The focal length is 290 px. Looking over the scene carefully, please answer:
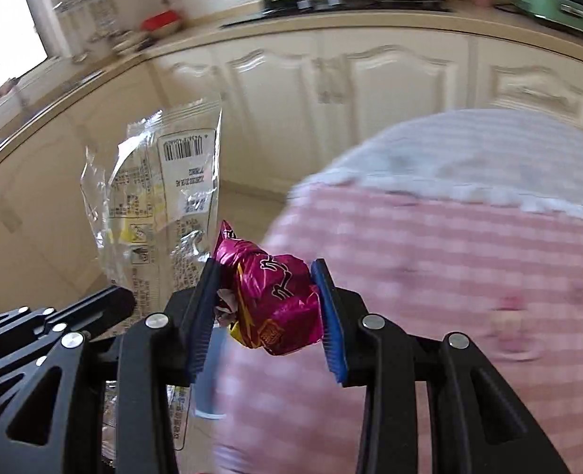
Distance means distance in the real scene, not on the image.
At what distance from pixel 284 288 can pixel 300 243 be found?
0.409ft

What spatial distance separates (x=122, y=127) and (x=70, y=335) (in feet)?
4.056

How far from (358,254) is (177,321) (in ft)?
0.526

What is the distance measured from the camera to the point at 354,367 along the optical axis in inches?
2.81

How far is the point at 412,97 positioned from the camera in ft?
2.162

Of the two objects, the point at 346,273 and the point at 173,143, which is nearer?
the point at 173,143

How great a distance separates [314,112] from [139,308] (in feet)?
2.746

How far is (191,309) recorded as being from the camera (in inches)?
3.58

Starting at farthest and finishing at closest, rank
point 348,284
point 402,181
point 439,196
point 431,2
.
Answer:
point 431,2 → point 402,181 → point 439,196 → point 348,284

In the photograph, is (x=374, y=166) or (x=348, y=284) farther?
(x=374, y=166)

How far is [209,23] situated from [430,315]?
1621 mm

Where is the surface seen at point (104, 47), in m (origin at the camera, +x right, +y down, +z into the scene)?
(-1.090, -1.079, 1.174)

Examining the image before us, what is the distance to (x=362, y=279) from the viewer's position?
205mm

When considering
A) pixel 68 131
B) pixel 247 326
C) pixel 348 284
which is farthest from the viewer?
pixel 68 131

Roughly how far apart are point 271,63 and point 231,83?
0.663 ft

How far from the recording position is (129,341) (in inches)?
2.81

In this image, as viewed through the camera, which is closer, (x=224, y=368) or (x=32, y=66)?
(x=224, y=368)

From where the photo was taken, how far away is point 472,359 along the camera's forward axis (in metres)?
0.067

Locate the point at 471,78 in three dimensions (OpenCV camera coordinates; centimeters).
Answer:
(45.2, -35.9, 52.9)

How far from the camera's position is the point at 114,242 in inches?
5.96

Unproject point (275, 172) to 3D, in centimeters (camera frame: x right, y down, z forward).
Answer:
(-6.4, -26.3, 117.4)

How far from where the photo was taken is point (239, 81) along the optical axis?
2.911 feet

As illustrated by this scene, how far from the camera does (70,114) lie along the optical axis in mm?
782
